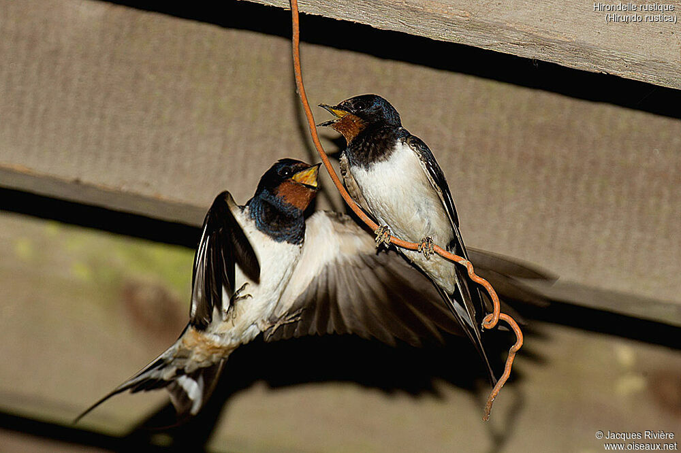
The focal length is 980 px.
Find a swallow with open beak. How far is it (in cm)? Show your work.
Pixel: (291, 285)
Endpoints: (80, 417), (529, 271)
Apparent size = sqrt((529 - 80)**2 + (417 - 271)**2) = 472 px
Real size ~ 25.0 cm
Depth = focal length * real size / apparent size = 980 * 25.0 / 472 = 51.9 cm
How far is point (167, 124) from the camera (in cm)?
49.0
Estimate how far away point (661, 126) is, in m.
0.503
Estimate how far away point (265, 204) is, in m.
0.501
